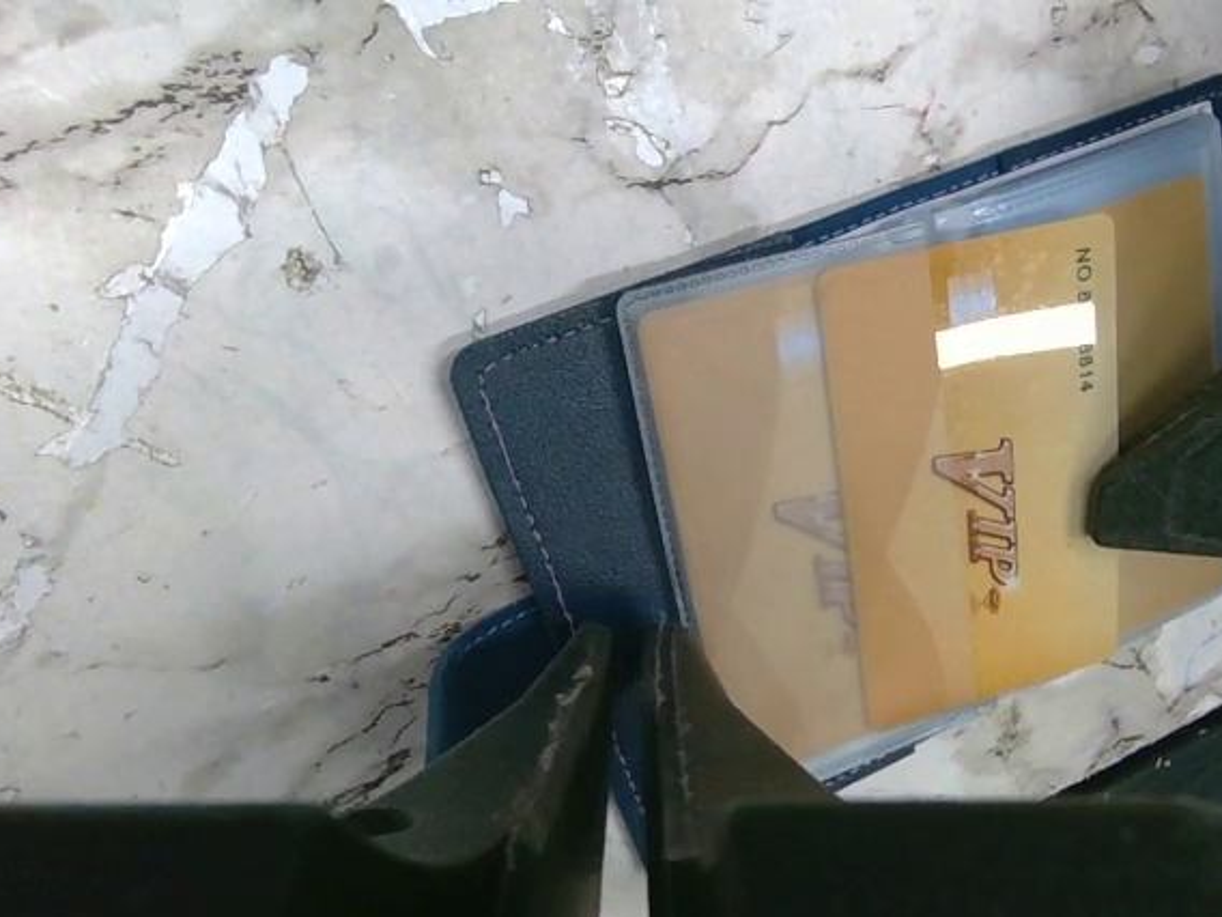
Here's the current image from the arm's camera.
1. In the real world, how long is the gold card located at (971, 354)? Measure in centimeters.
Approximately 8.3 cm
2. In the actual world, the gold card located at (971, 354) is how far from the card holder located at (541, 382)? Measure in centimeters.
Approximately 7.4 cm
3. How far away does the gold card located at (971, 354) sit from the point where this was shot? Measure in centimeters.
Approximately 16.1 cm
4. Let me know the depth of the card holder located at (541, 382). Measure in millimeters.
Approximately 142 mm
